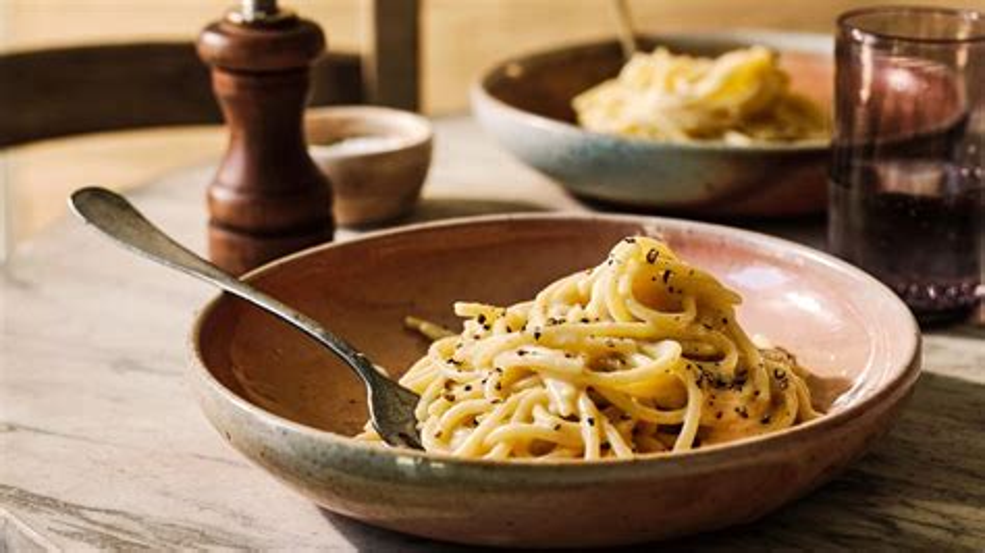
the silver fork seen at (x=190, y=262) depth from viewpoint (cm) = 85
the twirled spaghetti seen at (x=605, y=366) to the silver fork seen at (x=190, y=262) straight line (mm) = 150
